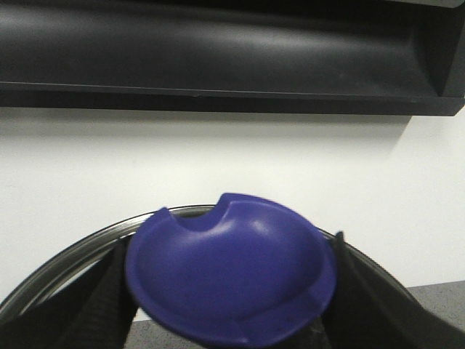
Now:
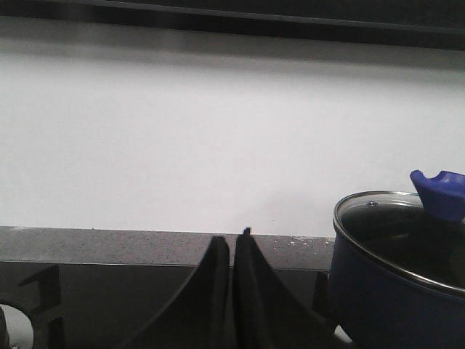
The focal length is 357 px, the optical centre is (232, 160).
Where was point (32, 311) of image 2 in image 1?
out of view
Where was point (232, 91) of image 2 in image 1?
[127, 163]
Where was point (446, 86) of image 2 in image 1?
[363, 144]
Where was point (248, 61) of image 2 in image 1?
[143, 128]
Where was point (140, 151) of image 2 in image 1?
[10, 243]
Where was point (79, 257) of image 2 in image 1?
out of view
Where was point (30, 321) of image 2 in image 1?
out of view
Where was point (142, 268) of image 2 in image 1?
out of view
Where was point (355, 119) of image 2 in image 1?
[272, 184]
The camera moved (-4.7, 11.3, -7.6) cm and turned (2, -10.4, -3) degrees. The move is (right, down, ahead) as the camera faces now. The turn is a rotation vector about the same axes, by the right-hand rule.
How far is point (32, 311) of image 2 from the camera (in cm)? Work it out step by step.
In image 1: out of view, so can't triangulate
Depth ~ 37.3 cm
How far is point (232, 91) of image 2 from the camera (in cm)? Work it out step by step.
In image 1: (127, 163)
Lens distortion: small
Without the rotation = (127, 163) rotated by (-2, 10.4, 3) degrees = (194, 172)
Shift in y = 172 - 91 = 81 px
Pixels from centre = 172 - 160 = 12 px
Depth = (focal length * move down - pixels from centre * move ahead) / shift = (357 * 11.3 - 12 * (-7.6)) / 81 = (4034.1 - (-91.2)) / 81 = 4125.3 / 81 = 50.9 cm
